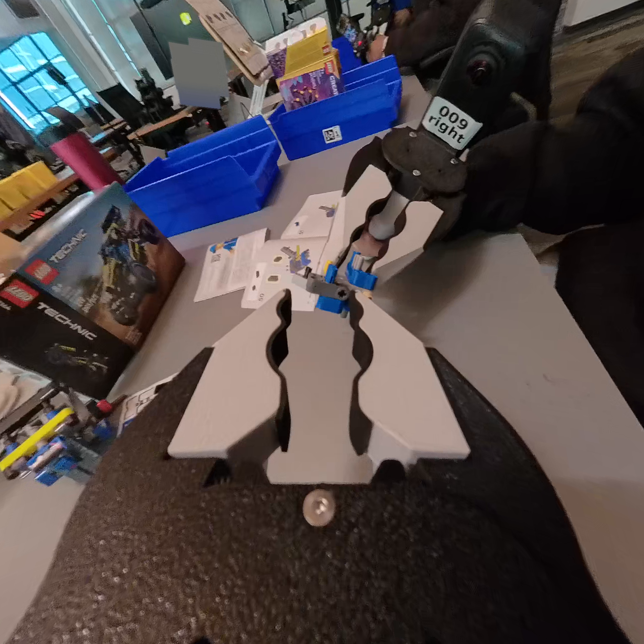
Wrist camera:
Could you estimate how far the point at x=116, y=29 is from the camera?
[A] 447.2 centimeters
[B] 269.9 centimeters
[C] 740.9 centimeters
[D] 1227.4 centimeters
A
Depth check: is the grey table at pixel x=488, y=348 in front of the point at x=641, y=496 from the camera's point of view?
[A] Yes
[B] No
B
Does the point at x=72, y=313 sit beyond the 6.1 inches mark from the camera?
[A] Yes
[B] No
A
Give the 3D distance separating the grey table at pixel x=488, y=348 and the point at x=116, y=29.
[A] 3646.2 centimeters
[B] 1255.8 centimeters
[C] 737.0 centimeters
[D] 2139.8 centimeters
C
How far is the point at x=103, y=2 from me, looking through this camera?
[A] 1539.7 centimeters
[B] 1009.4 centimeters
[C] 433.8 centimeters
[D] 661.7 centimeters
C
